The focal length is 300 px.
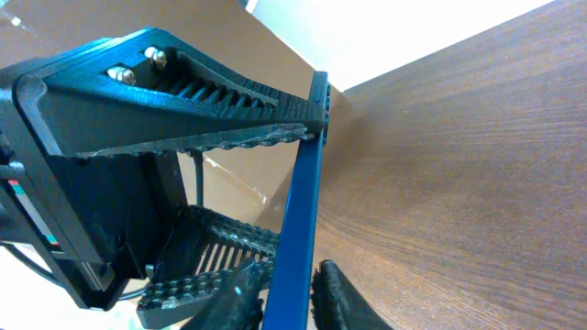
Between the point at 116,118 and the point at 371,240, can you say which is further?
the point at 371,240

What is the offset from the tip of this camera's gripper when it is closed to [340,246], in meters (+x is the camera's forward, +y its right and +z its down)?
(0.364, 0.077, 0.092)

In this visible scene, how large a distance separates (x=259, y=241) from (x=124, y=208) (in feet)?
0.218

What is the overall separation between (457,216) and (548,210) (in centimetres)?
8.3

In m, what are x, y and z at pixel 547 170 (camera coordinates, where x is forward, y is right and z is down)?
(0.277, 0.241, 0.006)

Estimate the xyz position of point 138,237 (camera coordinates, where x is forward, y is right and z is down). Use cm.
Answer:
(13.6, -7.0, 3.4)

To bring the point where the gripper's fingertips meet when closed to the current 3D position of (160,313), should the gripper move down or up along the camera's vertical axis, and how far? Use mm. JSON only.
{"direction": "down", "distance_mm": 31}

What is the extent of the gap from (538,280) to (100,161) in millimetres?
303

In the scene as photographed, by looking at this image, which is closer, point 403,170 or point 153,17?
point 403,170

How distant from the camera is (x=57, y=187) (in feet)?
0.289

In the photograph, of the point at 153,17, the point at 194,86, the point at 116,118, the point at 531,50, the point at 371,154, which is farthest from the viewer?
the point at 153,17

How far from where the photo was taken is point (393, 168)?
47.8 centimetres

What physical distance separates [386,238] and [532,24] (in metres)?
0.370

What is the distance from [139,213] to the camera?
13.7 centimetres

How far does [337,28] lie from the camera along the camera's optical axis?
70.5 cm

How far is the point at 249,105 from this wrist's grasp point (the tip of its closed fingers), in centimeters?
5.7

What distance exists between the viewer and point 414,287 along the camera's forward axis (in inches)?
12.29

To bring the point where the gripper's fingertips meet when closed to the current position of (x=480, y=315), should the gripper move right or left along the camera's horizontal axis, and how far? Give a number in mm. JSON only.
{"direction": "right", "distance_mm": 158}

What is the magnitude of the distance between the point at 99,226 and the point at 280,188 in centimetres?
74.4

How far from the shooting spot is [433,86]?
53.0 centimetres

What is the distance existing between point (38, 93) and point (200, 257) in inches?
4.33

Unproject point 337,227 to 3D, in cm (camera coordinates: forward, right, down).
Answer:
(49.6, 7.8, 10.6)

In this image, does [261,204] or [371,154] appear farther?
[261,204]

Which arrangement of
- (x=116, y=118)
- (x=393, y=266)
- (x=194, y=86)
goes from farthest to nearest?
(x=393, y=266) > (x=194, y=86) > (x=116, y=118)

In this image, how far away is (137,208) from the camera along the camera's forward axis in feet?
0.438

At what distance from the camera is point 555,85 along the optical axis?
0.327 m

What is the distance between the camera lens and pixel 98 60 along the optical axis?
0.276 feet
